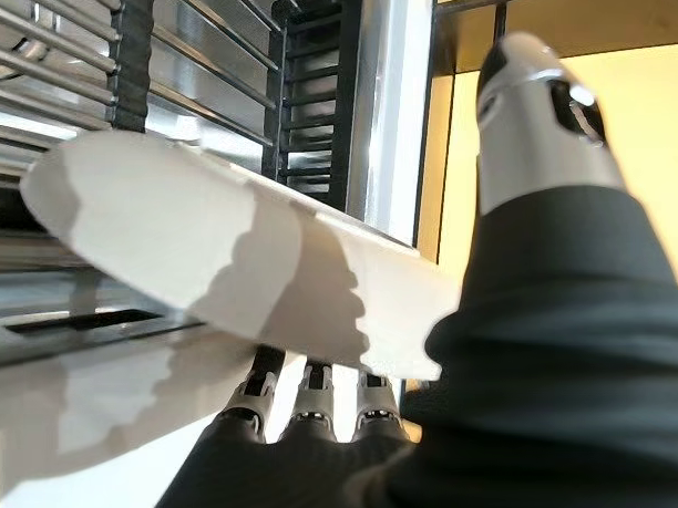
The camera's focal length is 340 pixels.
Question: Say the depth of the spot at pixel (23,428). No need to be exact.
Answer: Roughly 8 centimeters.

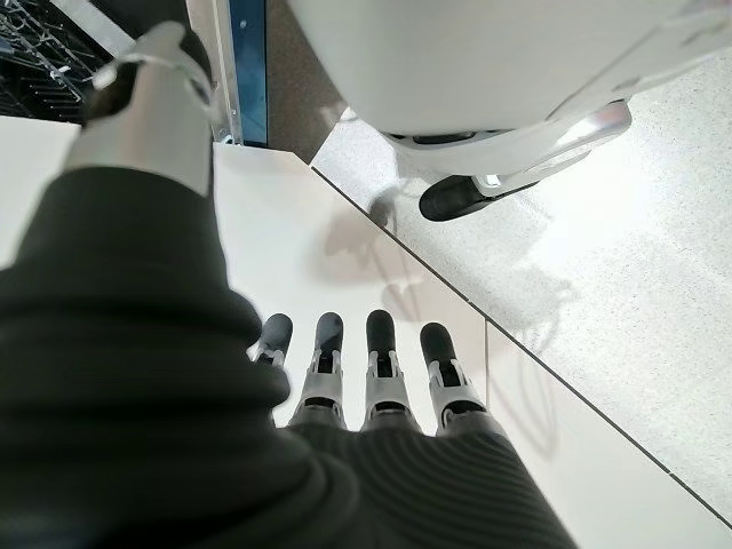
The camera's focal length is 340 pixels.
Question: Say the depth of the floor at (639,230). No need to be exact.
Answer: Roughly 51 centimeters.

